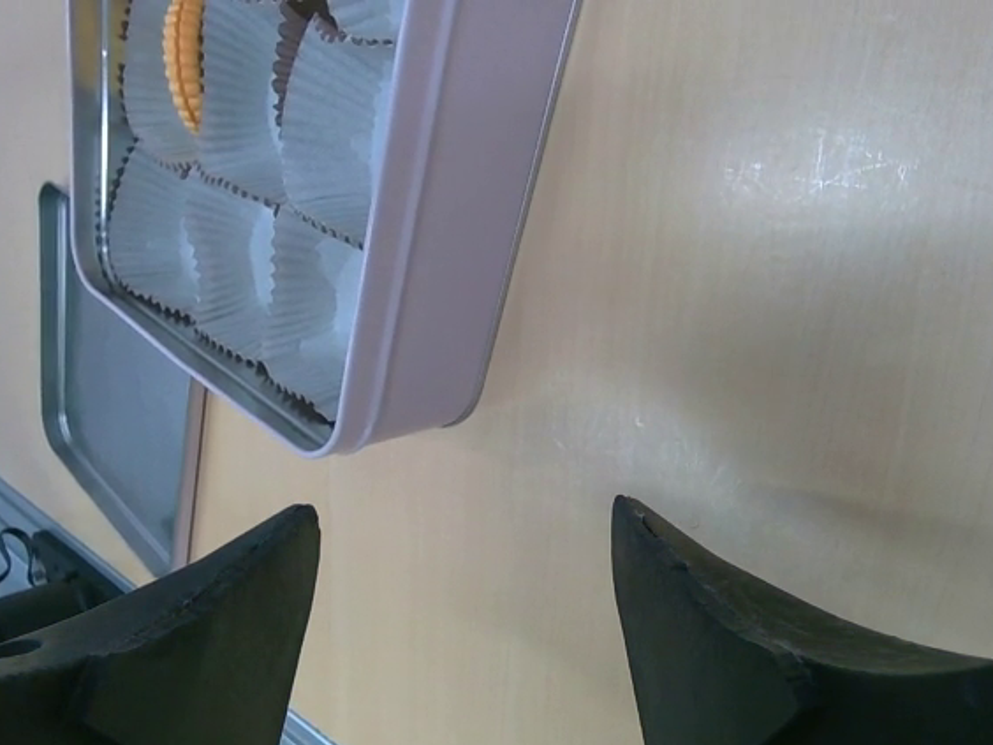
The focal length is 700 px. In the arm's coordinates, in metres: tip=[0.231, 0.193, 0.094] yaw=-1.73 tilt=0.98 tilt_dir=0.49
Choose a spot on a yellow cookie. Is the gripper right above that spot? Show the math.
Yellow cookie: at (189, 74)
Spot straight below the gripper: (629, 466)
Offset right in the picture: about -0.146 m
Offset up in the picture: about 0.127 m
Picture right, in the arm's axes = (cos(yaw), sin(yaw)) = (cos(-1.73), sin(-1.73)) = (-0.159, -0.987)
Picture up, in the arm's axes = (-sin(yaw), cos(yaw)) = (0.987, -0.159)
Move = offset right * picture right + offset up * picture up = -0.146 * (-0.159, -0.987) + 0.127 * (0.987, -0.159) = (0.149, 0.124) m
Target = tip + move = (0.231, 0.193) + (0.149, 0.124) = (0.380, 0.317) m
Length of the move = sqrt(0.149^2 + 0.124^2) = 0.194 m
Lined up (within 0.02 m)? 0.194 >= 0.02, so no
